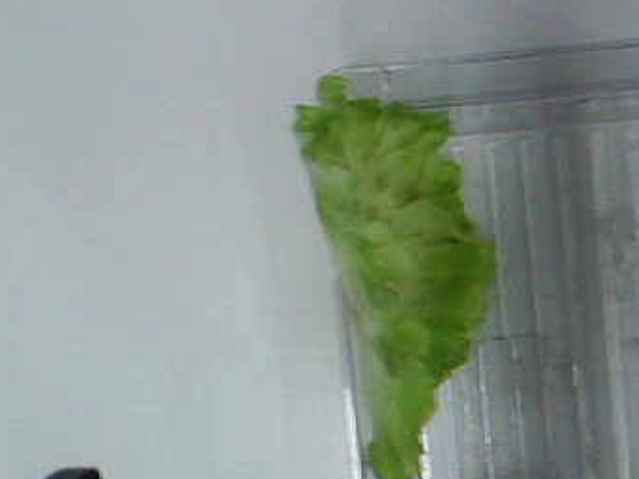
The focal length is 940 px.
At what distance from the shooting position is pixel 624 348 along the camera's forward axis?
29.6 centimetres

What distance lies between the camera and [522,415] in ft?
0.983

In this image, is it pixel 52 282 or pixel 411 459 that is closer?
pixel 411 459

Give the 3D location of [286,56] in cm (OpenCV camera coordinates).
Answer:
(-1.0, -5.9, 30.6)

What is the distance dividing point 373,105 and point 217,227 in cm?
8.3

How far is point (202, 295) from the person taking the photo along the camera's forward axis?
311mm

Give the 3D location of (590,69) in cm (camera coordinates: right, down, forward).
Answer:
(8.6, -5.4, 29.5)

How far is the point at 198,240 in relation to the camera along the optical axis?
1.020ft

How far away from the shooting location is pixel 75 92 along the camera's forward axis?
314 millimetres

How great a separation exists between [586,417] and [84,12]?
20.8 cm

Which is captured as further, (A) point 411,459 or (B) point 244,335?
(B) point 244,335

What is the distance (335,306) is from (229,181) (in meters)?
0.053

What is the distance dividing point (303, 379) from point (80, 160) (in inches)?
3.99

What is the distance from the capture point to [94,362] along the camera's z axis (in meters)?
0.316

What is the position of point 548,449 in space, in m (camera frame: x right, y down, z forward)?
(0.075, 0.069, 0.300)

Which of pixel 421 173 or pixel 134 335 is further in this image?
pixel 134 335

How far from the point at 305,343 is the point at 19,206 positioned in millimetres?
103

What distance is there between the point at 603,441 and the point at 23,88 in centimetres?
22.0

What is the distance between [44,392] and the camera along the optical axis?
12.54 inches

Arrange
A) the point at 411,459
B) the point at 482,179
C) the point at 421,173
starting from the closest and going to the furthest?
1. the point at 411,459
2. the point at 421,173
3. the point at 482,179

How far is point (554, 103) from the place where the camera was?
29.6 centimetres

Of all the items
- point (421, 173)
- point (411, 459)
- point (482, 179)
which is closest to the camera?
point (411, 459)

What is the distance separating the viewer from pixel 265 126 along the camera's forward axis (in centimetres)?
30.7
